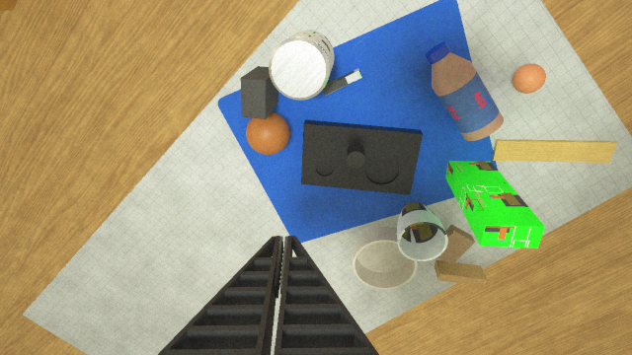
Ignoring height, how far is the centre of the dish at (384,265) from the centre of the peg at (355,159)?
22.0 cm.

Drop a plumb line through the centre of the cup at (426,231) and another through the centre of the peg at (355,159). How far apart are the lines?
16.4 cm.

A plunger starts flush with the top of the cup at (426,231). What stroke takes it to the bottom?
8.1 cm.

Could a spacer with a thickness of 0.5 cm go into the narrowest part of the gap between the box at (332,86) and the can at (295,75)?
Yes.

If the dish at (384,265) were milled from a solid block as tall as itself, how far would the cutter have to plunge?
3.9 cm.

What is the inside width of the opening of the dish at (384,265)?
10.5 cm.

